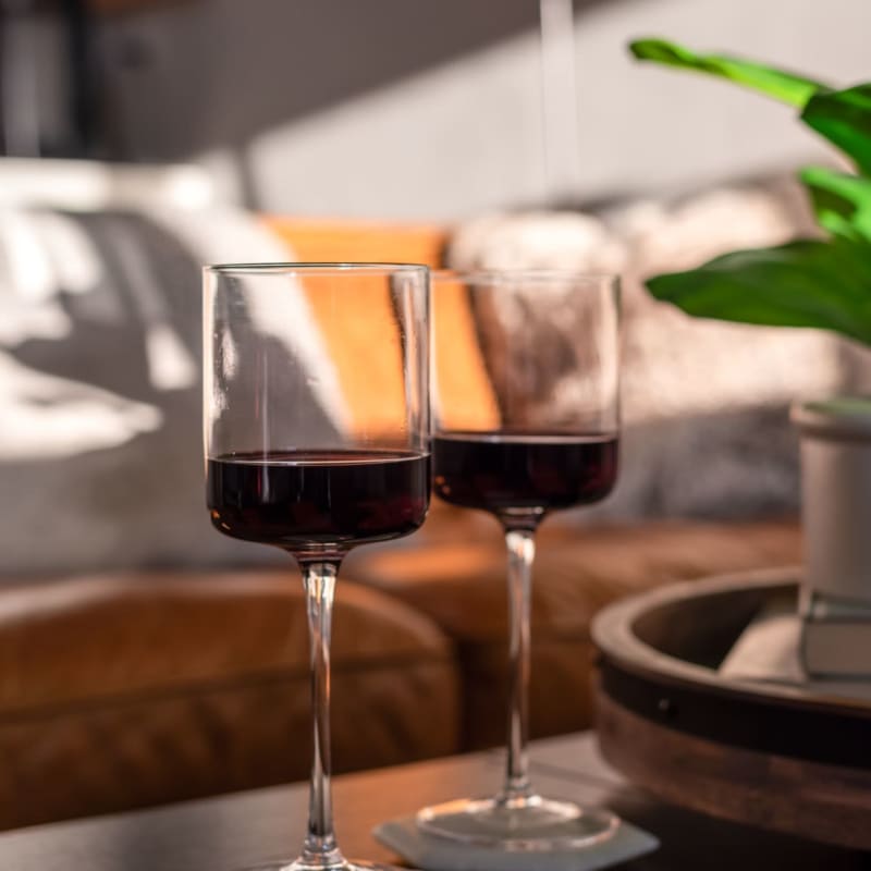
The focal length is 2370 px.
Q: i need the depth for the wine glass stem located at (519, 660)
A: Approximately 0.961 m
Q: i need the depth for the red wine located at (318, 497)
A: Approximately 0.835 m
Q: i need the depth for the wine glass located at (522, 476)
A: Approximately 0.955 m
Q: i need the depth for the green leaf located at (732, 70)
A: Approximately 1.037 m
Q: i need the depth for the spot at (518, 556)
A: Approximately 0.978 m
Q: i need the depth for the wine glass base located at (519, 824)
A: Approximately 0.941 m
